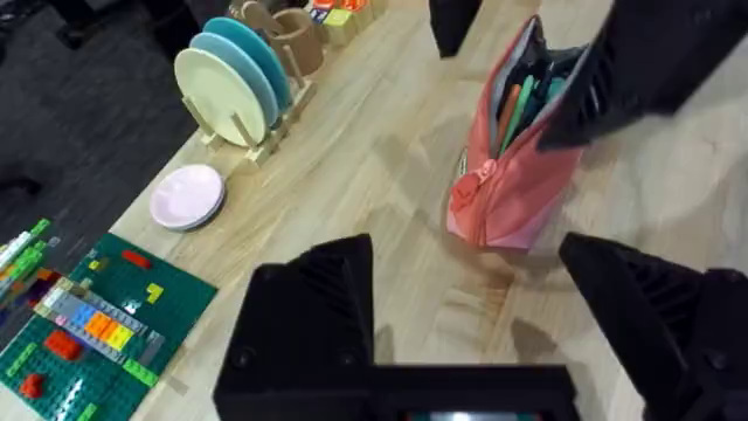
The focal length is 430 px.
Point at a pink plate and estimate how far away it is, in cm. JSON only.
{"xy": [185, 198], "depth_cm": 45.8}
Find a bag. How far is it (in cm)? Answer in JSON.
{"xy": [512, 177], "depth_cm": 32.4}
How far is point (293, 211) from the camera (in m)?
0.44
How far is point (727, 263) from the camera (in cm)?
34.0
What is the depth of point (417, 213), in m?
0.41
